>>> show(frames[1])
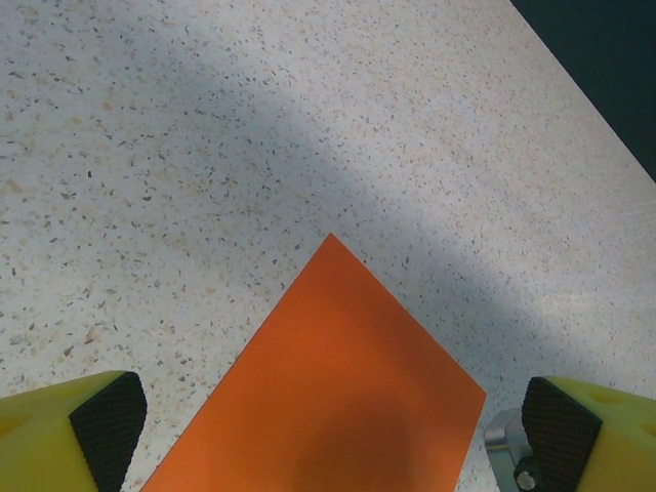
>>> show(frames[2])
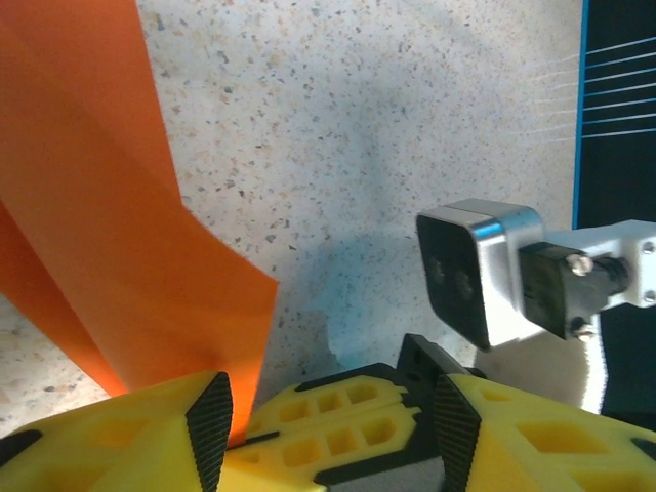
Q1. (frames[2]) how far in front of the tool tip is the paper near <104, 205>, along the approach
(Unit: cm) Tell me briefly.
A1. 2.9 cm from the fingertips.

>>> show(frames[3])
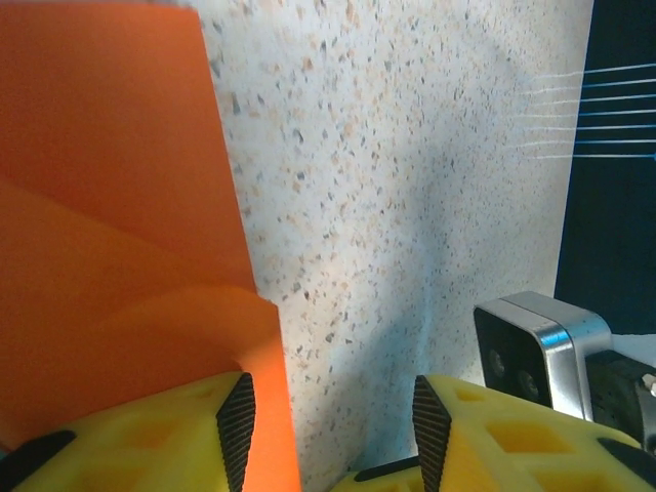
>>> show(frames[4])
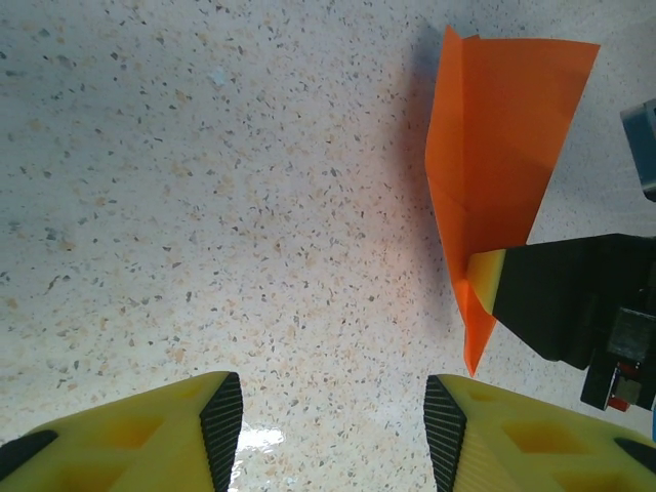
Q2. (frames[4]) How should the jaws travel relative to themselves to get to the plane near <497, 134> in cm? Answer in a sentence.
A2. Move the gripper 9.7 cm right, 2.4 cm up and 17.7 cm forward.

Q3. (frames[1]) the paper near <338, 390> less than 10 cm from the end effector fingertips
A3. No.

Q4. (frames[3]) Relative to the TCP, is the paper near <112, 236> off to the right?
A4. No.

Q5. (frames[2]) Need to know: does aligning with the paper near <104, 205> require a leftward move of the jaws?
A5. Yes.

